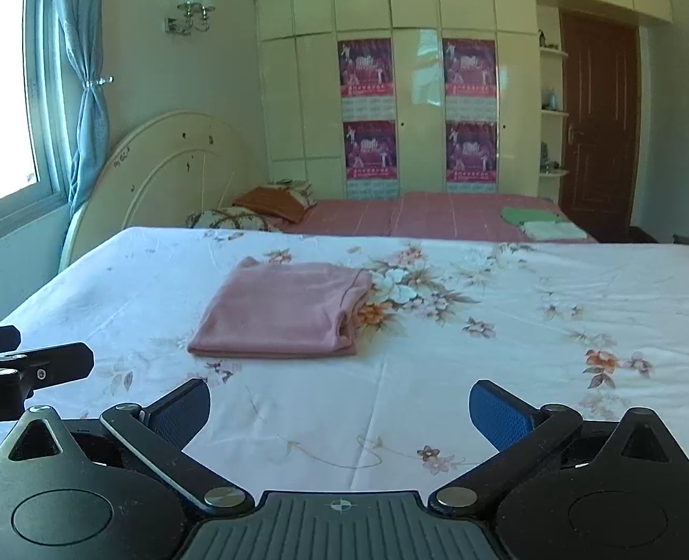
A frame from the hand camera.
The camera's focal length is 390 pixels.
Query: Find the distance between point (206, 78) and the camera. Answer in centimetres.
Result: Roughly 194 cm.
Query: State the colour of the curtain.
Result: The curtain is blue.
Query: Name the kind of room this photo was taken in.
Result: a bedroom
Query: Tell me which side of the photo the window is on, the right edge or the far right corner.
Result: neither, it's on the left
